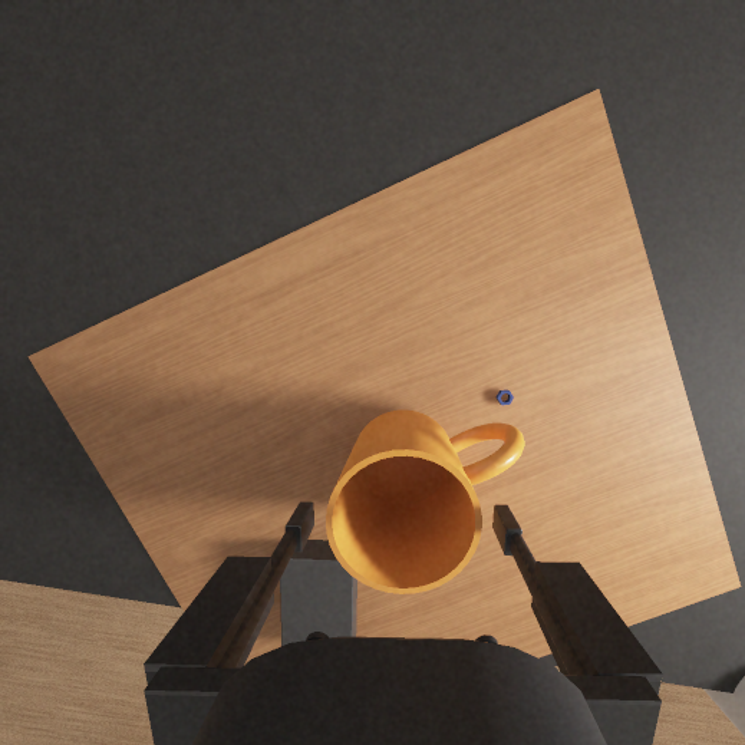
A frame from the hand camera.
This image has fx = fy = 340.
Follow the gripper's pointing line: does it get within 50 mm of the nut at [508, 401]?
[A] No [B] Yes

[A] No

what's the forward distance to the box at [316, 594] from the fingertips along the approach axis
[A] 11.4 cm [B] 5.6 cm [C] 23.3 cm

[B] 5.6 cm

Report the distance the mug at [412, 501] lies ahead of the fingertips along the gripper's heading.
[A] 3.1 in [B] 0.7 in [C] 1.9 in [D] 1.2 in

[A] 3.1 in

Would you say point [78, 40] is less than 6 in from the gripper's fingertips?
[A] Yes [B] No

[B] No

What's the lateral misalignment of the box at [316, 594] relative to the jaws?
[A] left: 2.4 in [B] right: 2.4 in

[A] left: 2.4 in

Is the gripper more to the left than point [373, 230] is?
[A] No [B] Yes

[A] No

